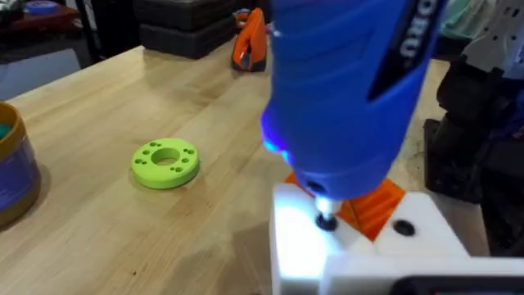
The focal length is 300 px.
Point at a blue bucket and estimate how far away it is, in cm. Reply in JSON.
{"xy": [15, 167], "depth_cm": 30.5}
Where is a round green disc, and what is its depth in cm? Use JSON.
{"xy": [165, 162], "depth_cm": 42.1}
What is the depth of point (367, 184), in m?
0.124
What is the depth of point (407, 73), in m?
0.094
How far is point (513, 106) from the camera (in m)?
0.360
